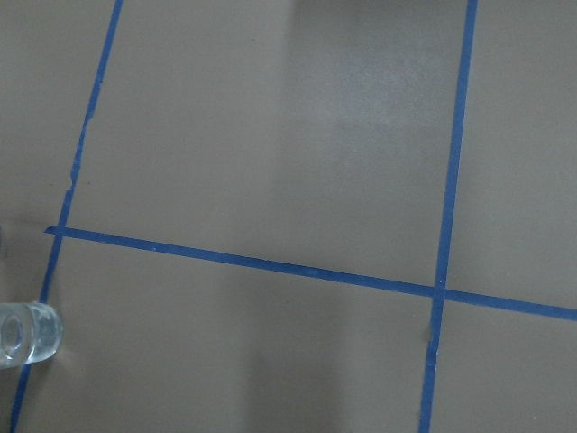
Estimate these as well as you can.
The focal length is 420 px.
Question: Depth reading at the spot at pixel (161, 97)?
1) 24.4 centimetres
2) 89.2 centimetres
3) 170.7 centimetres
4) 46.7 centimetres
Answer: 4

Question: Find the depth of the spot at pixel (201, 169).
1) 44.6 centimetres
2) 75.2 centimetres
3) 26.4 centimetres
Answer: 1

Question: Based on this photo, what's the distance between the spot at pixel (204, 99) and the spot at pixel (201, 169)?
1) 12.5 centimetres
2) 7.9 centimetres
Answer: 2

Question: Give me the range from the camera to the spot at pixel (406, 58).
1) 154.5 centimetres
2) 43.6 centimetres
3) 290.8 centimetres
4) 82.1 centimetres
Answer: 2

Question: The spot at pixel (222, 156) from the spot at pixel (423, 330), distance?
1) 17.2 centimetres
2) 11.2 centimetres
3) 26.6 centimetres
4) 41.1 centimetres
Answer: 3

